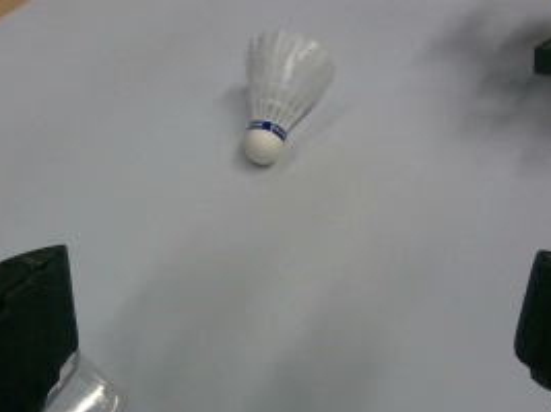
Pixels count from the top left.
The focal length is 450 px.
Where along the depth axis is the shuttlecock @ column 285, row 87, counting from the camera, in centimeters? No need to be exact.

29 centimeters

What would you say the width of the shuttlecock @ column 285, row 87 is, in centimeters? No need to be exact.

5 centimeters

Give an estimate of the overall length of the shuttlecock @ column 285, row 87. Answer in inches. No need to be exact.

3 inches

